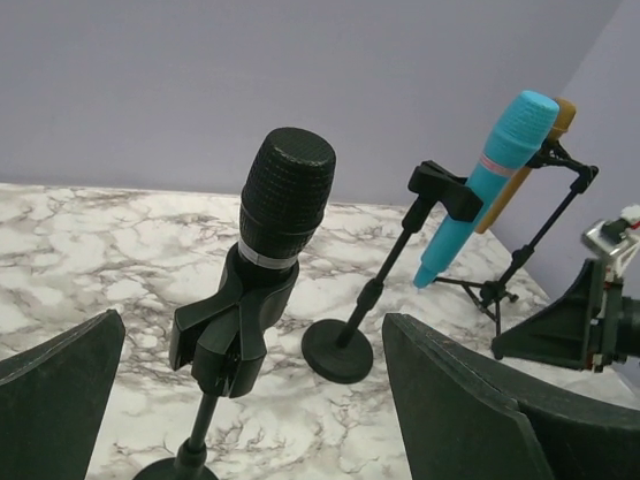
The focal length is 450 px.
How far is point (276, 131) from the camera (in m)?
0.223
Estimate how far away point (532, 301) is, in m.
0.909
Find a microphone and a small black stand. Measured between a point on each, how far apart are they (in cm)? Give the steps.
Microphone: at (518, 135), depth: about 39.9 cm
Small black stand: at (336, 349), depth: about 65.5 cm
Offset across the image: about 26.9 cm
Depth offset = 65.5 - 39.9 = 25.6 cm
Distance = sqrt(offset across the image^2 + depth offset^2) = sqrt(26.9^2 + 25.6^2) = 37.1 cm
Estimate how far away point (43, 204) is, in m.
0.742
